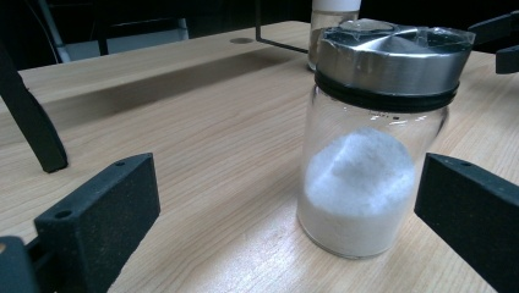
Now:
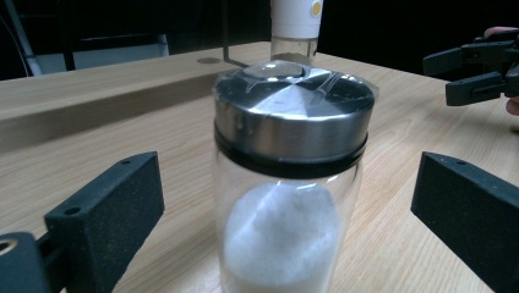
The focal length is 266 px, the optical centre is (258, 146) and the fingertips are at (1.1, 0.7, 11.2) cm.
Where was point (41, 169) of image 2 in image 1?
[115, 137]
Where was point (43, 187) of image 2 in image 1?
[122, 152]
